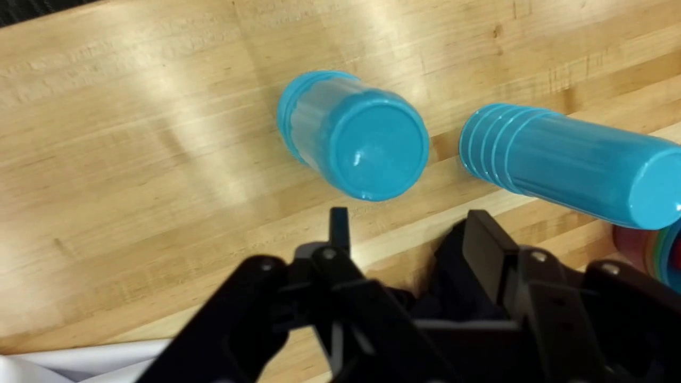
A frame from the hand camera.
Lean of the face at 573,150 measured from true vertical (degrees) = 5 deg
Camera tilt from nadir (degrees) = 21 deg
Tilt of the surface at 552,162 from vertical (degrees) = 4 deg
